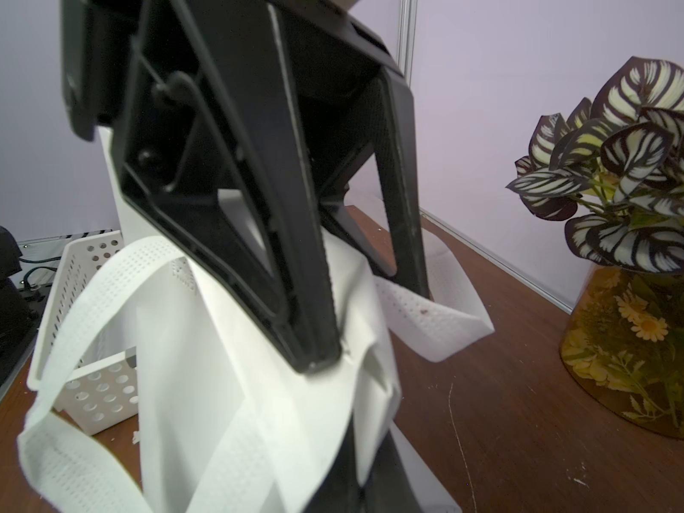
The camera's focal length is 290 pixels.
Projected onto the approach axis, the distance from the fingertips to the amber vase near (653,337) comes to 0.14 m.
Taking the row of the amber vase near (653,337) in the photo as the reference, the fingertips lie below it.
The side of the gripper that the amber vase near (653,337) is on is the right.
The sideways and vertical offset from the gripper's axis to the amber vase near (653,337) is 0.27 m to the right and 0.09 m down.
